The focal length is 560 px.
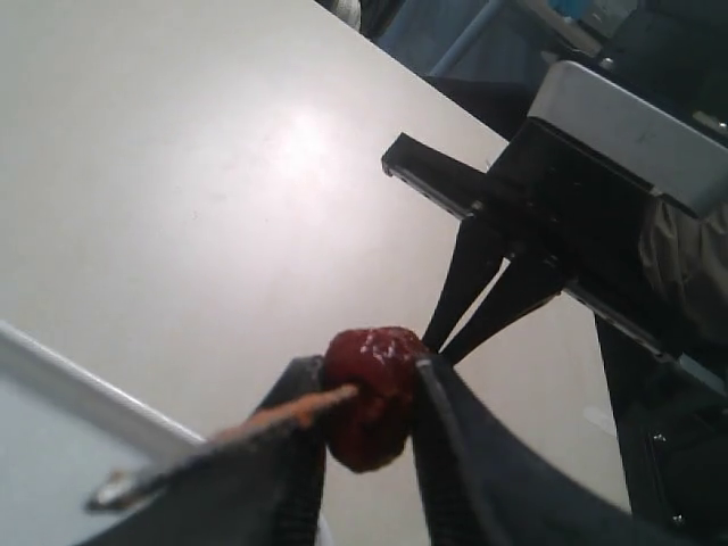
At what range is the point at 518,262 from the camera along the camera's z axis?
0.743 feet

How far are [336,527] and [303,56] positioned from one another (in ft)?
1.486

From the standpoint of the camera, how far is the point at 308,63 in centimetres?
58.7

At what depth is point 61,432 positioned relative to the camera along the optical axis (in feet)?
0.867

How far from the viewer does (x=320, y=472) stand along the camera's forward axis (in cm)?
11.3

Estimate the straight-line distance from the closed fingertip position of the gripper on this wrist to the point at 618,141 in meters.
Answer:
0.118

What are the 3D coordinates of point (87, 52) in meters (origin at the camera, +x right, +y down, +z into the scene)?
(-0.204, -0.145, 0.420)

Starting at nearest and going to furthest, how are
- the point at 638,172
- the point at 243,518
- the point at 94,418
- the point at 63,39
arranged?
the point at 243,518 < the point at 638,172 < the point at 94,418 < the point at 63,39

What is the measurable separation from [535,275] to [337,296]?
21.2 centimetres

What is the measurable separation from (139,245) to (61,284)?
0.053m

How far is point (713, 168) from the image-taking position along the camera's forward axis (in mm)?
166

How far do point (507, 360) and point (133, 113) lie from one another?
35.6 centimetres

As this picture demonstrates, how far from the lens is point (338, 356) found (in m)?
0.116

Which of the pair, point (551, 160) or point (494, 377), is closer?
point (551, 160)

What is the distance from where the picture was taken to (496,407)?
1.435 feet

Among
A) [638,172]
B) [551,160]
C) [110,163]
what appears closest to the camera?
[638,172]

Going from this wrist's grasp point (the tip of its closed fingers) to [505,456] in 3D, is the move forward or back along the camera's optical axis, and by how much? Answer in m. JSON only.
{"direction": "back", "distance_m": 0.042}

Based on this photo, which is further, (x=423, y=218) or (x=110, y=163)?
(x=423, y=218)

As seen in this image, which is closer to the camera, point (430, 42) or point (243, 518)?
point (243, 518)

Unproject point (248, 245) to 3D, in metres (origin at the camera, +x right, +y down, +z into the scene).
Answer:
(-0.080, -0.002, 0.395)

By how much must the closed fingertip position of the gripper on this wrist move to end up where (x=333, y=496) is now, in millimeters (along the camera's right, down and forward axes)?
(-18, 110, 202)

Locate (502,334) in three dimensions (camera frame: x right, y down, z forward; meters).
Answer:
(0.124, 0.077, 0.496)

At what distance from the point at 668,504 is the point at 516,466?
1.680 feet

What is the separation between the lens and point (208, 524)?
0.204 feet

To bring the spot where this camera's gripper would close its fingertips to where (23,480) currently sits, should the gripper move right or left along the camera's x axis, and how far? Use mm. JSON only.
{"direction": "left", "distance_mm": 149}

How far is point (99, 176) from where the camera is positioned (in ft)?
1.187

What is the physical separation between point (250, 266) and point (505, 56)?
1.787 meters
